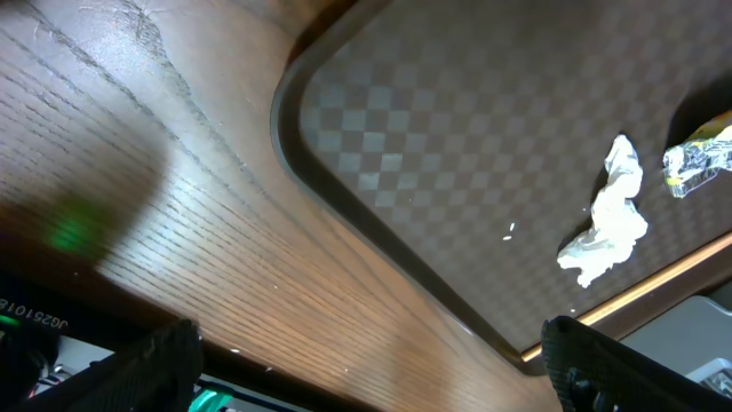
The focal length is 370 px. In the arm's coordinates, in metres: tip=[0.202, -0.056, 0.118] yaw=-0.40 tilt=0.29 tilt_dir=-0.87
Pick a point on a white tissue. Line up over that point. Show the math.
White tissue: pixel (601, 247)
Going straight down, the gripper lands at: (305, 141)
Gap right in the picture ≈ 0.219 m
Gap up in the picture ≈ -0.103 m
Picture right, in the arm's axes = (cos(yaw), sin(yaw)) = (cos(-0.40), sin(-0.40)) = (0.921, -0.389)
Picture up, in the arm's axes = (-sin(yaw), cos(yaw)) = (0.389, 0.921)
Move = gap right * picture right + gap up * picture up = 0.219 * (0.921, -0.389) + (-0.103) * (0.389, 0.921) = (0.162, -0.180) m
New position = tip + move = (0.202, -0.056) + (0.162, -0.180) = (0.364, -0.236) m
Distance to move = sqrt(0.162^2 + (-0.180)^2) = 0.242 m
Lined up before moving (within 0.02 m)? 0.242 >= 0.02, so no
